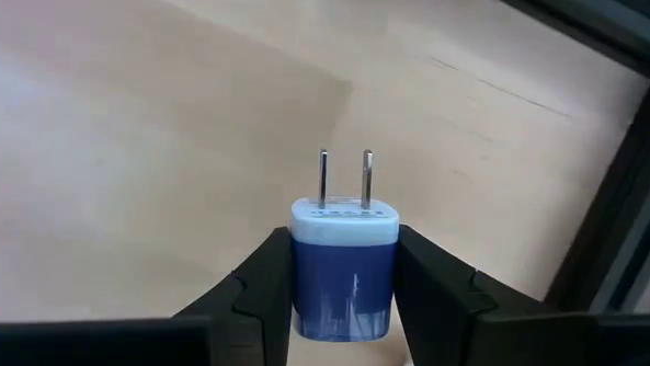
Pixel 285,84 — depth?
Answer:
13.5cm
Is it the case that pixel 334,351 is closer to the camera than the blue plug adapter at 342,266? (Y/N)
Answer:
N
Depth of pixel 591,213 from the viewer?
Answer:
15.5cm
Which one is more in the foreground, pixel 386,19 or pixel 243,285?
Answer:
Pixel 243,285
Where along the depth axis is pixel 331,141, counting from the camera?
Answer:
14.0cm
How far away from the viewer does pixel 64,26 sit?
Answer:
12.4cm
